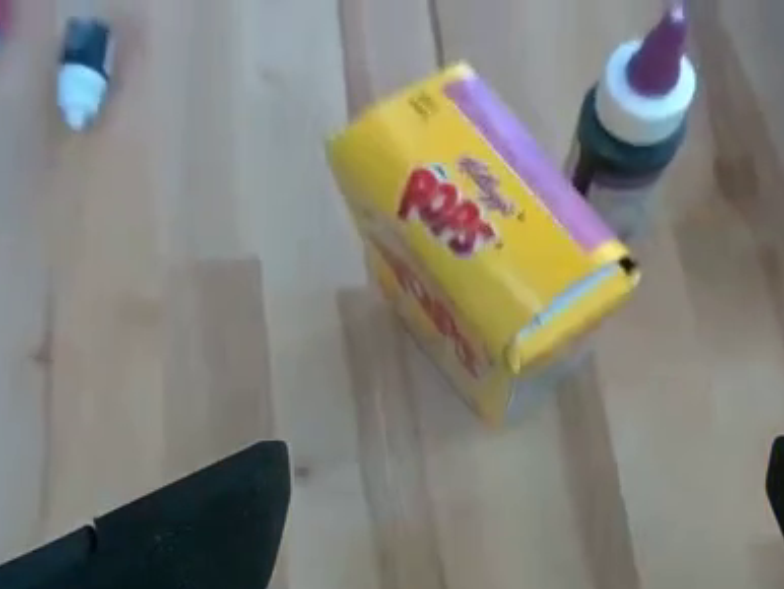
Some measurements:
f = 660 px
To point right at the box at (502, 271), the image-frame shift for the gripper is up.
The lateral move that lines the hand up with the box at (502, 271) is 0.006 m to the left.
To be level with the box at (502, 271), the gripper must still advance 0.047 m.
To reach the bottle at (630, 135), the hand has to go right.
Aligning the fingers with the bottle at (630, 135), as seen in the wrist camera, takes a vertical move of 0.050 m up.
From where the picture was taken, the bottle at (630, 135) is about 0.200 m away.
